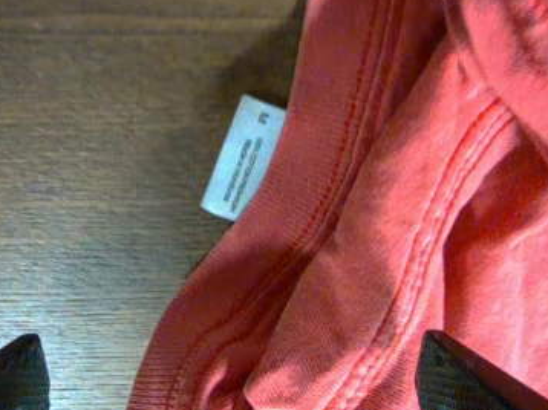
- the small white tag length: 3.3 centimetres
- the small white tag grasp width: 1.3 centimetres
